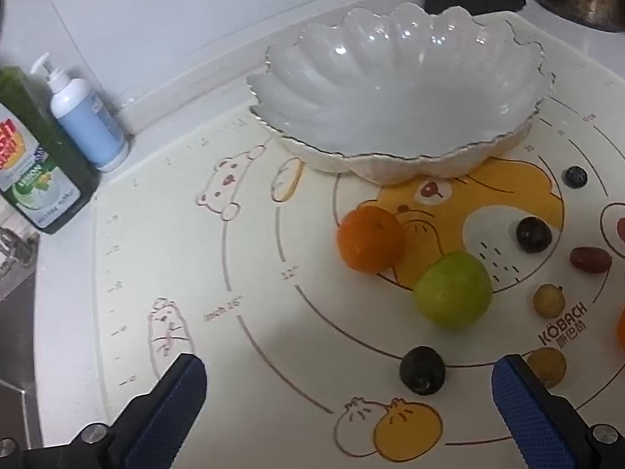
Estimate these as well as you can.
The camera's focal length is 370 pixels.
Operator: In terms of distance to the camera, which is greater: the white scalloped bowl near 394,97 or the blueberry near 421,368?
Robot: white scalloped bowl
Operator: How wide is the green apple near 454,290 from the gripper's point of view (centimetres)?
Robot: 4.5
